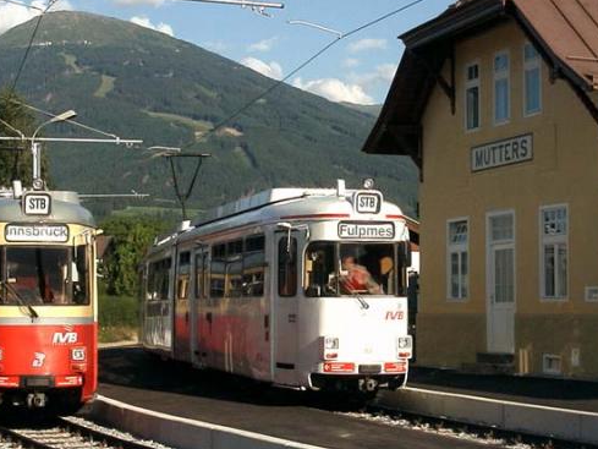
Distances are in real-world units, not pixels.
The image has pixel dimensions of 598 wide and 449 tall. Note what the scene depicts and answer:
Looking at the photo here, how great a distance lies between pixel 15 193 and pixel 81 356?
2.63 meters

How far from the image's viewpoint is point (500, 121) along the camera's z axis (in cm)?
2762

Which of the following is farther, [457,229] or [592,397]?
[457,229]

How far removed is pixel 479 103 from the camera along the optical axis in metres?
28.5

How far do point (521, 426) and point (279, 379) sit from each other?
4102 millimetres

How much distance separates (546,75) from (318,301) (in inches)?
329

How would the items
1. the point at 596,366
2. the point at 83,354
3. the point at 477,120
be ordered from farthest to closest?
1. the point at 477,120
2. the point at 596,366
3. the point at 83,354

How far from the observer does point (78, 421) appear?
2159 cm

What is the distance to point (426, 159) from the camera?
101 ft

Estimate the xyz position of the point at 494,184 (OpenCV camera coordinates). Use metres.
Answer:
(4.03, -0.83, 27.66)

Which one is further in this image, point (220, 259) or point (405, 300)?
point (220, 259)

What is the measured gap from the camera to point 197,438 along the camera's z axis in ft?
56.2

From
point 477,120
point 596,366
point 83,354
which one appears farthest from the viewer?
point 477,120

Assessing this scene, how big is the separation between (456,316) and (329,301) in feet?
32.2

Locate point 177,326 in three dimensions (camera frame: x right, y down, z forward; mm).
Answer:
(-2504, 2101, 27965)

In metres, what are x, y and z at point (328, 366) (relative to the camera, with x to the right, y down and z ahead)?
(0.43, 2.08, 19.70)

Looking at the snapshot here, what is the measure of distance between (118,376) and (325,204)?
12389 millimetres

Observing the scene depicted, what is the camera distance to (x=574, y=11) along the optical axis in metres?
25.6

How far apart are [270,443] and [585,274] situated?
35.3ft

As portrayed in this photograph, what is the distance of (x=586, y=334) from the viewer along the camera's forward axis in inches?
949

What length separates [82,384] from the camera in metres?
19.0

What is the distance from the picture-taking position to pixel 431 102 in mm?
30816

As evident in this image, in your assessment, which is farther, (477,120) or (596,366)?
(477,120)
